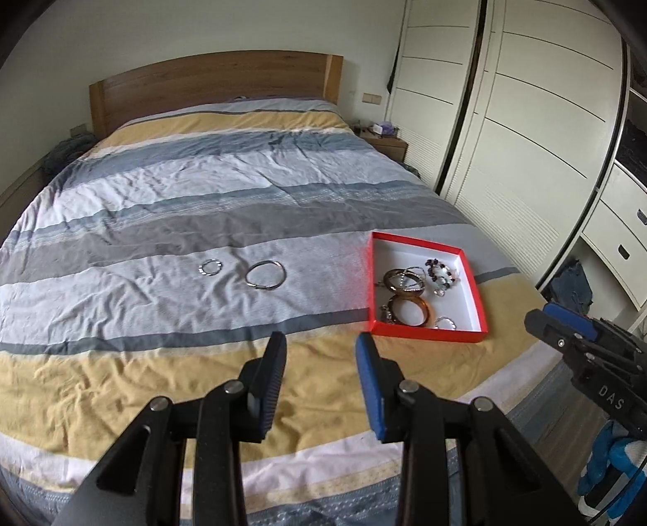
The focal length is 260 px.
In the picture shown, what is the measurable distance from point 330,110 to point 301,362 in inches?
60.83

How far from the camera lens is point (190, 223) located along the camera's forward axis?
51.1 centimetres

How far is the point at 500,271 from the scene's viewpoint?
52.0cm

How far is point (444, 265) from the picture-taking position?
48.6 cm

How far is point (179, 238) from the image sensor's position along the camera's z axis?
46.8 cm

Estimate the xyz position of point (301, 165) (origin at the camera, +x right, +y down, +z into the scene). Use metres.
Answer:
(-0.076, -0.337, 0.830)

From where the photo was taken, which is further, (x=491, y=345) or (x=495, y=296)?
(x=495, y=296)

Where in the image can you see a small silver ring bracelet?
(211, 267)

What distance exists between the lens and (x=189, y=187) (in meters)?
0.649

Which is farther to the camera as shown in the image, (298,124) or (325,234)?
(298,124)

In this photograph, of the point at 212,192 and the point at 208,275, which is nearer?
the point at 208,275

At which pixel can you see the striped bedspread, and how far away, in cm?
(201,200), 59.4 cm

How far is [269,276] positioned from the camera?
427 mm

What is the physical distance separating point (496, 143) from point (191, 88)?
6.233 ft

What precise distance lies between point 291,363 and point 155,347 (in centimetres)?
19.9

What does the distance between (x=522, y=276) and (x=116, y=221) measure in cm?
108.7

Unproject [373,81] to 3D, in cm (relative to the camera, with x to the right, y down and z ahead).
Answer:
(41.1, -149.0, 167.0)

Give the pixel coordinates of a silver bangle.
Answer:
(266,275)

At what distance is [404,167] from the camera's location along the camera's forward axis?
1750 mm

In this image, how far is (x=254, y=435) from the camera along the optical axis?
0.063 metres
